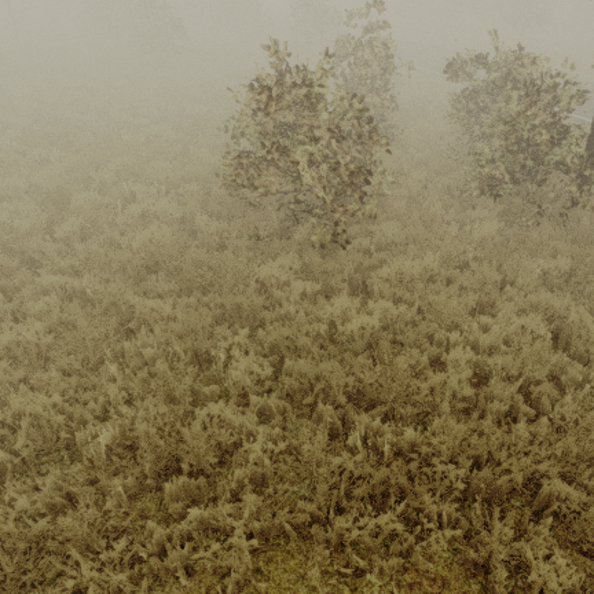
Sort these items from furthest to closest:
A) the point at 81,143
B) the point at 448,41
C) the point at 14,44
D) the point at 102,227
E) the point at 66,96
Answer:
the point at 448,41
the point at 14,44
the point at 66,96
the point at 81,143
the point at 102,227

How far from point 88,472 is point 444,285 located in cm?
528

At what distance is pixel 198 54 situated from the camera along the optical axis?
81.4ft

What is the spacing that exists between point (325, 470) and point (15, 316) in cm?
501

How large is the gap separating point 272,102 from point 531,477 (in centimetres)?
551

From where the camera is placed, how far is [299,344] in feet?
17.2

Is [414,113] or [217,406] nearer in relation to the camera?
[217,406]

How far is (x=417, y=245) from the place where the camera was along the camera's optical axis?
7.42 meters

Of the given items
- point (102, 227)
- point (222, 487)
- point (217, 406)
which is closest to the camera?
point (222, 487)

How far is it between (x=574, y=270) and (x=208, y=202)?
6.99m

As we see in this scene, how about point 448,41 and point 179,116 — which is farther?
point 448,41

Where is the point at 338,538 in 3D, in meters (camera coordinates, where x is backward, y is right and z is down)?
(-3.57, 0.37, 2.08)

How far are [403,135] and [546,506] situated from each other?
1068 cm

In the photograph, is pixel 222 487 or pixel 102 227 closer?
pixel 222 487

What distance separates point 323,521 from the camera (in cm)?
379

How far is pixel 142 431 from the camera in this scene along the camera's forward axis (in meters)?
4.15

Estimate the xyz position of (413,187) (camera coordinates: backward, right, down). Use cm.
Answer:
(-937, 251, -228)

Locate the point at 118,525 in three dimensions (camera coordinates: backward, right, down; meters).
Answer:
(-3.71, -1.46, 1.93)

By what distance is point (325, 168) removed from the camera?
21.9ft

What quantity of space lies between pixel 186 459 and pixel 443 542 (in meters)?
2.46

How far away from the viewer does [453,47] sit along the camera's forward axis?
108 ft

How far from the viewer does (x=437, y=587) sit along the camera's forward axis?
3282 mm

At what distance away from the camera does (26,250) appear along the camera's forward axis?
7.65 meters
